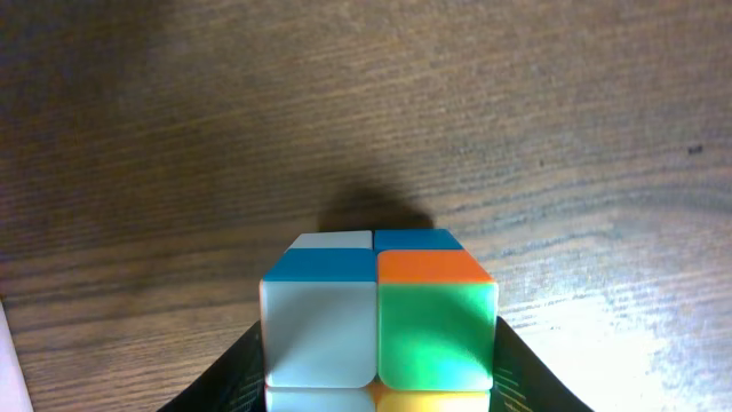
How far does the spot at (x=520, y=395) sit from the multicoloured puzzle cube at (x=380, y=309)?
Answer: 3.1 cm
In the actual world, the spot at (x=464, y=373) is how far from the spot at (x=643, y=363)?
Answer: 9.5 cm
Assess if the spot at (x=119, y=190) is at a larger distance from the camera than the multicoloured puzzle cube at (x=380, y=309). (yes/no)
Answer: yes
